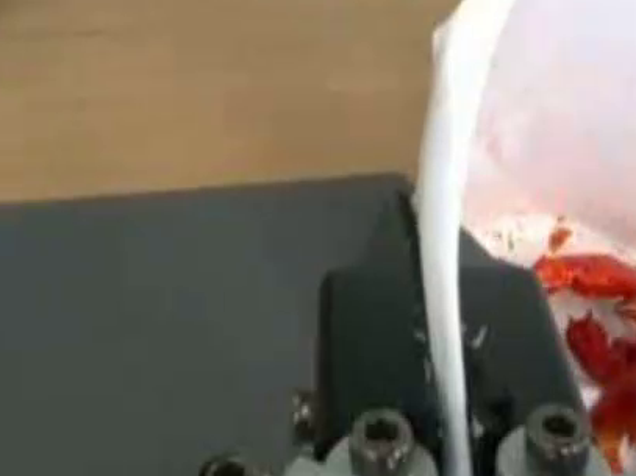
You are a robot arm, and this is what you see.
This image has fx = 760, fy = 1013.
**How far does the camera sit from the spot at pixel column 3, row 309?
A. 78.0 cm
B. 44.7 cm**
B

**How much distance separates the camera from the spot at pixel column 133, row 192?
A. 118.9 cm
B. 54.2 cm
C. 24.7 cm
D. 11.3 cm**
B

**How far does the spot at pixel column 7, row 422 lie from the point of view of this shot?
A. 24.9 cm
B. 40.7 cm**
B

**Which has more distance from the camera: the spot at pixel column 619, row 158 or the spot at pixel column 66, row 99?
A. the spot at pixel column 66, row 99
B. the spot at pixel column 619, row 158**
A

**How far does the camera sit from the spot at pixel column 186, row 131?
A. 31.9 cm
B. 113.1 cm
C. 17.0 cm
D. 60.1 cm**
D

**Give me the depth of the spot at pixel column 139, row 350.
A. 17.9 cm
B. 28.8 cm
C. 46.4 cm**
C

